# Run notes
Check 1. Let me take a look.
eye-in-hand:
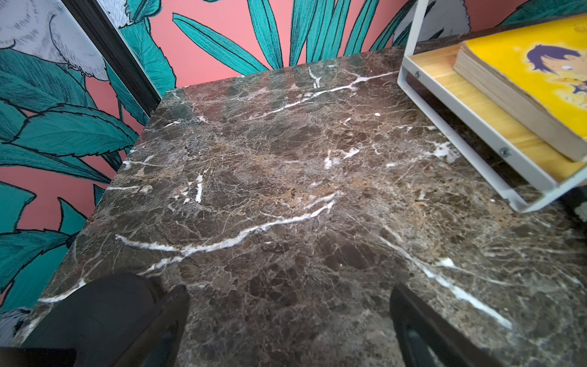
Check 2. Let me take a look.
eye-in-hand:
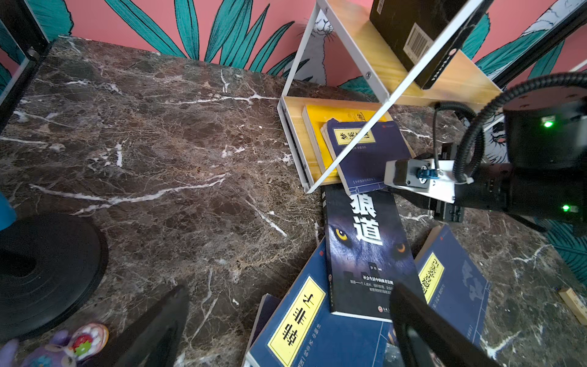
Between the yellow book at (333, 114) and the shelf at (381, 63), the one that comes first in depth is the shelf.
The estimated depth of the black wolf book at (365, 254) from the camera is 316 mm.
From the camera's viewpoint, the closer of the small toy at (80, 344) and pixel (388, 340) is the small toy at (80, 344).
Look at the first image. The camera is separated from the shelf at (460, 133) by 219 mm.
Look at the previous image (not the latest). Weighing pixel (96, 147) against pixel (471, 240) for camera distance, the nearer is pixel (471, 240).
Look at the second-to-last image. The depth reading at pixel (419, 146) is 221 mm.
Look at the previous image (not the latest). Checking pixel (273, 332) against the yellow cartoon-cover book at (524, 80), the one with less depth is pixel (273, 332).
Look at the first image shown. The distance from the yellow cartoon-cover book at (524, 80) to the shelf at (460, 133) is 58 mm.
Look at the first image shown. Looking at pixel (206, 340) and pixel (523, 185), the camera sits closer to pixel (206, 340).
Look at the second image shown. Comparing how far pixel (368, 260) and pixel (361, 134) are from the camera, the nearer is pixel (361, 134).
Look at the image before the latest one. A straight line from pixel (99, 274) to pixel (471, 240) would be 320 mm long.
